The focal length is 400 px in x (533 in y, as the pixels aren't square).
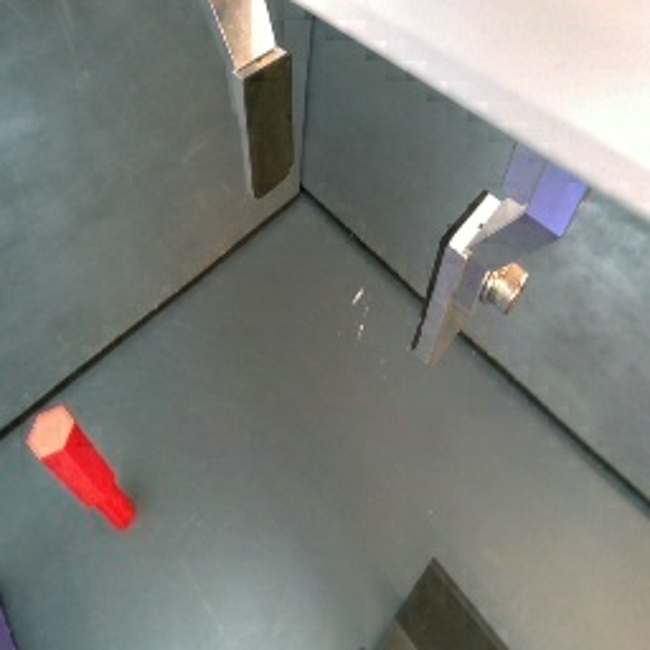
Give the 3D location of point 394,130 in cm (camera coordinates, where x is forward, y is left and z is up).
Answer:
(36.7, -7.2, 13.7)

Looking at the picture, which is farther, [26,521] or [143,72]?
[143,72]

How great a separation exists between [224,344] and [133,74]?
0.606ft

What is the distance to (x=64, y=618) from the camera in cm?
25.2

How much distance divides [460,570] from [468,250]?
0.717 ft

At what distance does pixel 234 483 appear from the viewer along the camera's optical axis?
0.293 metres

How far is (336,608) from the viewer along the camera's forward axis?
0.839ft

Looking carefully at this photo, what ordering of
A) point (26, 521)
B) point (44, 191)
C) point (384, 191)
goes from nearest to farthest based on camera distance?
1. point (26, 521)
2. point (44, 191)
3. point (384, 191)

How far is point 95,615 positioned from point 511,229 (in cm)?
29.1

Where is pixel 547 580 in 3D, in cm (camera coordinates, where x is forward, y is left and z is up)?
(26.4, -15.4, -12.7)

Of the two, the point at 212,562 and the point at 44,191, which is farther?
the point at 44,191

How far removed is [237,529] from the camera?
0.278 m

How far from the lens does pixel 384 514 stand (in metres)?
0.284

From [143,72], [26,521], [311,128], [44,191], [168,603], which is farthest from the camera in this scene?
[311,128]

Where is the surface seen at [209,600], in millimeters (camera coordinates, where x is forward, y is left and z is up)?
(257, 70, -133)

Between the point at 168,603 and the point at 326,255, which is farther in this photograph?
the point at 326,255

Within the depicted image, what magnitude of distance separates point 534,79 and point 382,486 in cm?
25.9

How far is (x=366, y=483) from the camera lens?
0.295 meters

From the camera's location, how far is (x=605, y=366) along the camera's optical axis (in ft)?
0.965

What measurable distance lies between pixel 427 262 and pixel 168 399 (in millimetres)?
244

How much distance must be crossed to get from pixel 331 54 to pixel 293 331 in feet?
0.660

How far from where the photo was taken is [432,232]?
1.185 feet

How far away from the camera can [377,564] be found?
268 millimetres
